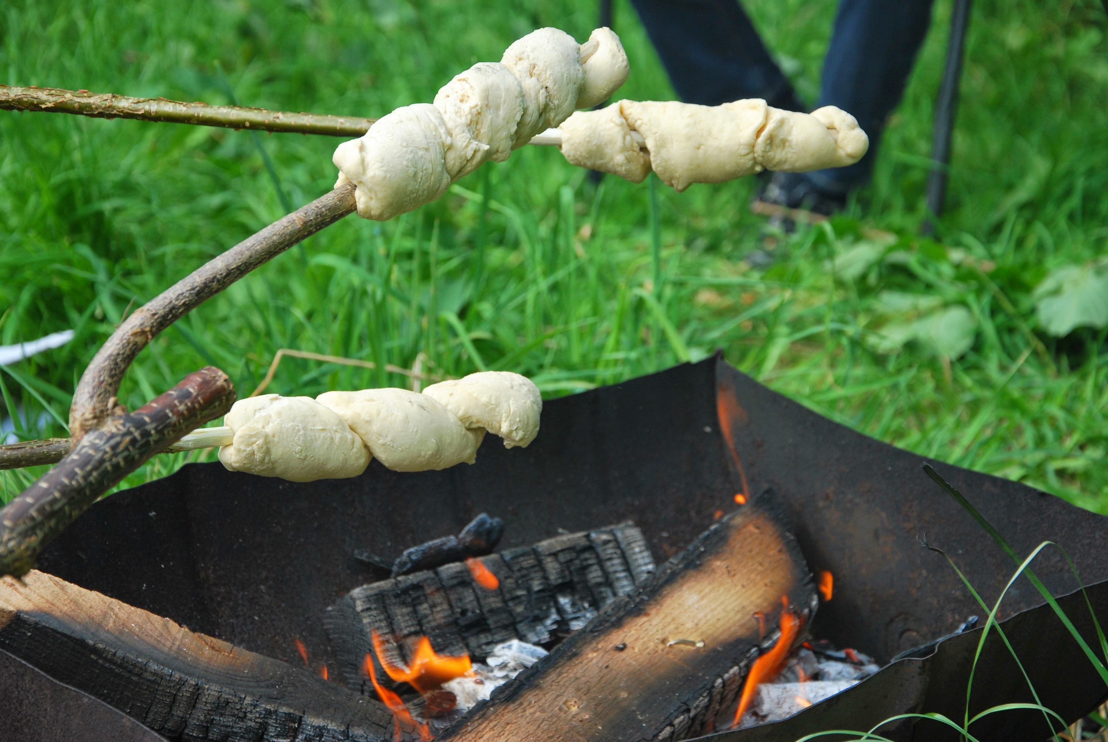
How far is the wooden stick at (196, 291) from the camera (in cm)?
133.5
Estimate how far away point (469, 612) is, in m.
1.67
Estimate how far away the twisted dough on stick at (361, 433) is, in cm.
140.4
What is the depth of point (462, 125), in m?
1.43
